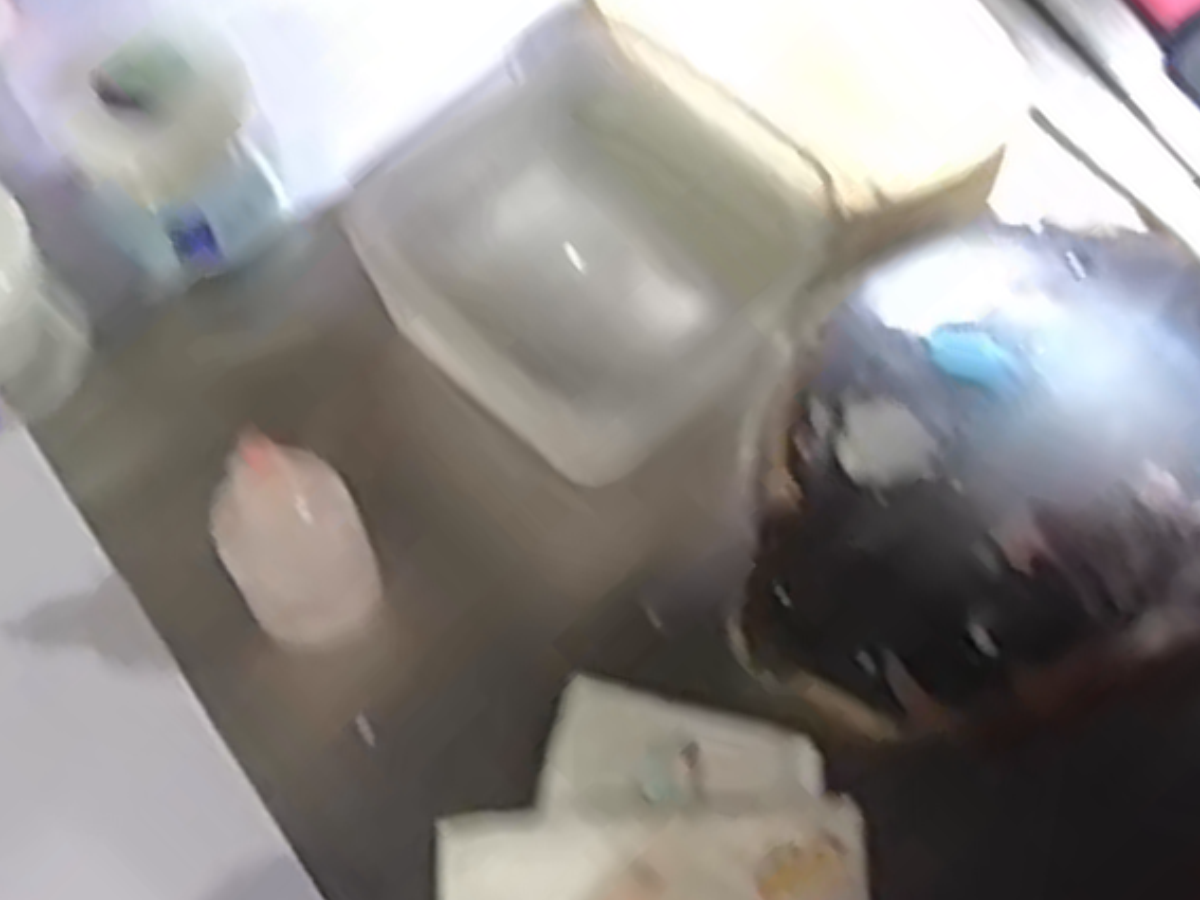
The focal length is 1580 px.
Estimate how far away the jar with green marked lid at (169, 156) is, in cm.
39.9
